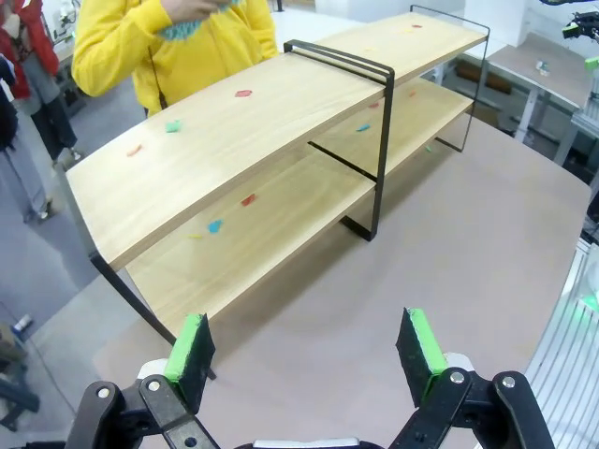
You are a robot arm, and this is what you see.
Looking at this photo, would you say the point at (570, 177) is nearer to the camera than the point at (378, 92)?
No.
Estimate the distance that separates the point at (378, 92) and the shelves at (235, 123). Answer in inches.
7.6
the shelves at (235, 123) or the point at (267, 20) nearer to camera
shelves at (235, 123)
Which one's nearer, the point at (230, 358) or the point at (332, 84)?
point at (332, 84)
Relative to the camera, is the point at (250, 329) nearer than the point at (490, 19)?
Yes.
